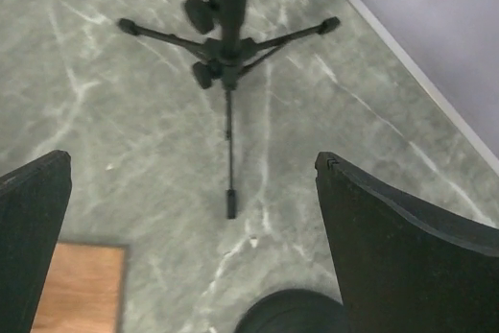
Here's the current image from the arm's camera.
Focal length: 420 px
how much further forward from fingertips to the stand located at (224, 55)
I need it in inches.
That'd be 5.5 inches.
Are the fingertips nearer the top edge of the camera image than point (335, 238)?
Yes.
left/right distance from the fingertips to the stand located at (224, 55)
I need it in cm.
1.7 centimeters right to line up with the stand located at (224, 55).
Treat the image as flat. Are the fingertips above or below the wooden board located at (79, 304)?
In the image, the fingertips are above the wooden board located at (79, 304).
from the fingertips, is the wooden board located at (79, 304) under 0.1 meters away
no
